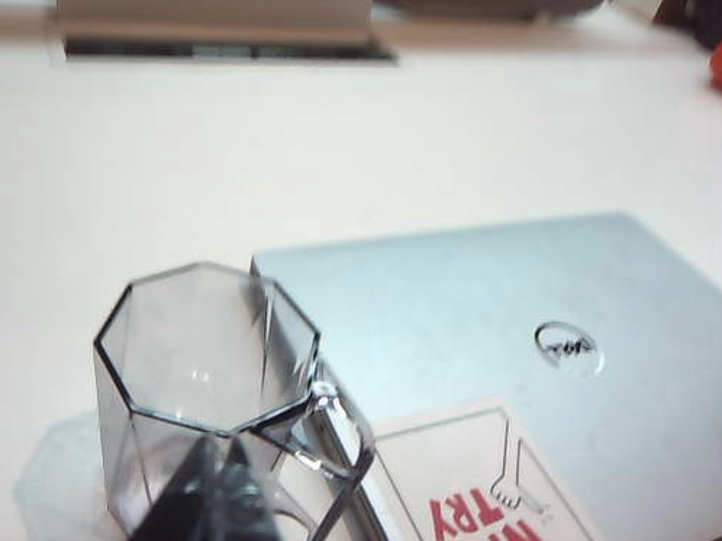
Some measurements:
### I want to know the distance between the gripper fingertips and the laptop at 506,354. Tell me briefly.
Around 31.5 cm, I'd say.

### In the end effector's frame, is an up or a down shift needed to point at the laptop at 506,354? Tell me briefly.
It's down.

